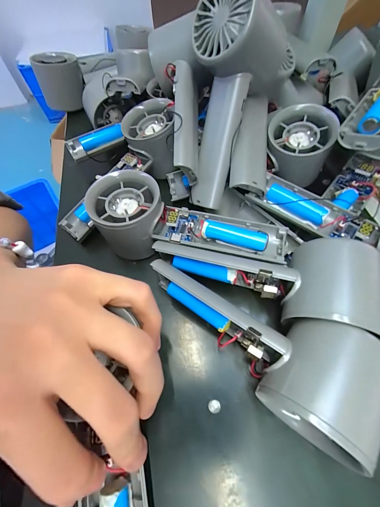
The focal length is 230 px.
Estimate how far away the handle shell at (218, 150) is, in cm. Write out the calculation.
Edges: (235, 74), (202, 207)
Actual span ~ 12.0 cm
Span in pixels = sqrt((235 - 202)**2 + (207 - 74)**2) = 137 px
Distance from the camera = focal length * actual span / span in pixels = 230 * 12.0 / 137 = 20.1 cm
